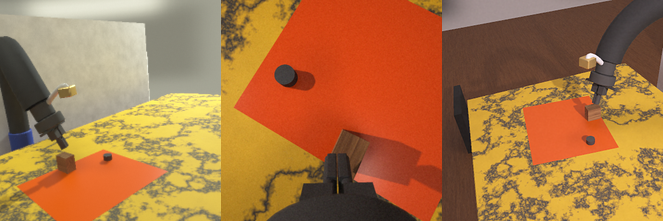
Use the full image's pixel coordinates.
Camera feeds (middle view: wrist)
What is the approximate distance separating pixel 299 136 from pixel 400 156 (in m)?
0.125

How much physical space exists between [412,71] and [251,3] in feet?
0.760

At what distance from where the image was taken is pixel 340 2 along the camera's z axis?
0.203m

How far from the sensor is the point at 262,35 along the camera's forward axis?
0.670 ft

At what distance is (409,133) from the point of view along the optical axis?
0.182 metres

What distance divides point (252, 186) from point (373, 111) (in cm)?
17.2

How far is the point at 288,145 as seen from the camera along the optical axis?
18.8 cm

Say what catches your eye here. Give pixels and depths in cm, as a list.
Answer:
- cap (285,75): 18.2 cm
- block (352,149): 14.4 cm

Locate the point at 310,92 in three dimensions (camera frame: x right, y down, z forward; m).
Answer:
(-0.027, -0.023, 0.193)

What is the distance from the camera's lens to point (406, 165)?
0.179 m

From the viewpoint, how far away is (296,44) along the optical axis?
200 mm

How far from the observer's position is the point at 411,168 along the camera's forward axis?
17.8 centimetres

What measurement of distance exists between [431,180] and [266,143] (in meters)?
0.202

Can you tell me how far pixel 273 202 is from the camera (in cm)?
18.3

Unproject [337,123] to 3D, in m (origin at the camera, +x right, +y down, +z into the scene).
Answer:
(0.008, 0.016, 0.188)
